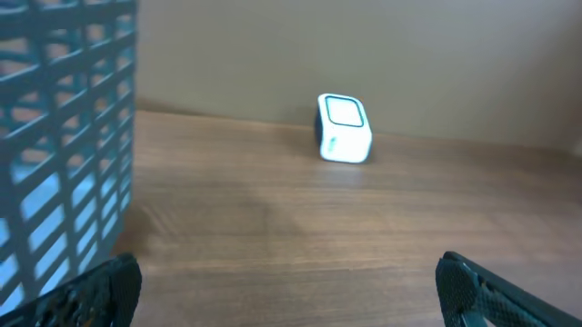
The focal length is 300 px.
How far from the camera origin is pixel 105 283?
7.7 cm

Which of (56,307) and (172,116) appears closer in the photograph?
(56,307)

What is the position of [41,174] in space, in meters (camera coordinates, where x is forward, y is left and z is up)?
(0.144, 0.123, -0.005)

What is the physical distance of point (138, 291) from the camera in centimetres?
9.6

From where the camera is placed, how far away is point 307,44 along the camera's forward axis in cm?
56.5

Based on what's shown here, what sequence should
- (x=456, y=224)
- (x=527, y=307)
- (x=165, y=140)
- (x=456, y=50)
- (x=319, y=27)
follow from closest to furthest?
(x=527, y=307), (x=456, y=224), (x=165, y=140), (x=319, y=27), (x=456, y=50)

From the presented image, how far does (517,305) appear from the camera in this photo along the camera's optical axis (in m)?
0.063

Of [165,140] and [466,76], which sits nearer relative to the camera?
[165,140]

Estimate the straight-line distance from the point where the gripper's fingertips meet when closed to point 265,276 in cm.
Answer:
22.3

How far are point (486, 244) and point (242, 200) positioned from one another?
351 millimetres

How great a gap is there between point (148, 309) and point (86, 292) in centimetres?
21.4

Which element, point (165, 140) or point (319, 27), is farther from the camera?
point (319, 27)

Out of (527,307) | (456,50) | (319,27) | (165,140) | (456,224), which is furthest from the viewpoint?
(456,50)

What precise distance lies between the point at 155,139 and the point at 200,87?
0.145 meters

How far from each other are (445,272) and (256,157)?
1.399 feet

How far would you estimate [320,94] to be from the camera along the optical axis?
2.058 feet

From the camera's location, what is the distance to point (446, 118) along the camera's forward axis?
72.3cm

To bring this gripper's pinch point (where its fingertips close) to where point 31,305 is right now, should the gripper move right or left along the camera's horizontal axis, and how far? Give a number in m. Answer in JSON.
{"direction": "left", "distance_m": 0.054}

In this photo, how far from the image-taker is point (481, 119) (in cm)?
74.4

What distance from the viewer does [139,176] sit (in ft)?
1.314

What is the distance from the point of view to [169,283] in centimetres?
27.3

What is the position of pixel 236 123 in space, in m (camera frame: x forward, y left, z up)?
(0.603, 0.112, 0.085)

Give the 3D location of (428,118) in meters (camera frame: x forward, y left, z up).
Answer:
(0.714, -0.332, 0.112)

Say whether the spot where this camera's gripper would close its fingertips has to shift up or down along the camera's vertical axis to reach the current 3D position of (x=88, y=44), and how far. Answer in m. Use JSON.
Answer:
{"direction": "up", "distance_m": 0.102}

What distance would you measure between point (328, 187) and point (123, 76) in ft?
1.057

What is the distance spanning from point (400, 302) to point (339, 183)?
0.211 metres

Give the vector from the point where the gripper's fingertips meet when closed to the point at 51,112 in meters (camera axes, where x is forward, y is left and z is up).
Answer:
(0.048, 0.117, 0.059)
